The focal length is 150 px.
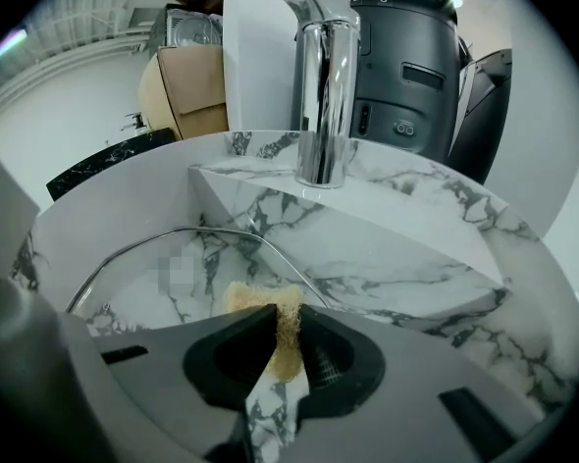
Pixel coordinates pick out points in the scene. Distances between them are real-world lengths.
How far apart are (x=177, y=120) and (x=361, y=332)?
0.705 metres

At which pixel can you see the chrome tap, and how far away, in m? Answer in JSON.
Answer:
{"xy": [326, 97], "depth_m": 0.084}

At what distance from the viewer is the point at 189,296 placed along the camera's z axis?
0.166 m

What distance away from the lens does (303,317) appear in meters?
0.092

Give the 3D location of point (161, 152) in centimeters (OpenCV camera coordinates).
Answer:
(-17.5, -10.9, 15.0)

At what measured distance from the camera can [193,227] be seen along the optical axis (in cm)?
24.4

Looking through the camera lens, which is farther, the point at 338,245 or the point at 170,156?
the point at 170,156

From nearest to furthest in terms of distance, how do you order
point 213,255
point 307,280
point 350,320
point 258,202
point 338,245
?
point 350,320, point 338,245, point 258,202, point 307,280, point 213,255

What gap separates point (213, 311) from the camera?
156mm

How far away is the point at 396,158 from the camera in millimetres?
119

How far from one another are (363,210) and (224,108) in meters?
0.689

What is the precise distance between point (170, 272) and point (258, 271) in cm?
14.4

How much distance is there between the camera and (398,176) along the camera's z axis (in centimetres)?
12.5

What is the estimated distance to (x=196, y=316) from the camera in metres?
0.147

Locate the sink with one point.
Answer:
[429,264]

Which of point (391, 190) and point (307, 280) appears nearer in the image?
point (391, 190)

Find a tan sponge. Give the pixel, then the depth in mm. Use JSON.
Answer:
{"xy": [263, 297], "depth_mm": 109}

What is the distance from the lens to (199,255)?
22.3 centimetres

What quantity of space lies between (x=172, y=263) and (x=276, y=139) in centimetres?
25.0

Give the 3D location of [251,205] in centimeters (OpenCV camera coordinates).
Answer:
(-4.0, -2.7, 15.2)
